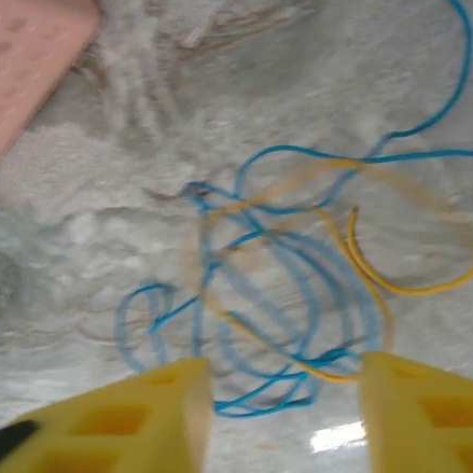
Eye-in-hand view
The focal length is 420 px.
How far would my fingertips travel in a straight line to get to the pink basket at (x=16, y=17)? No need to be exact. -> About 18 cm.
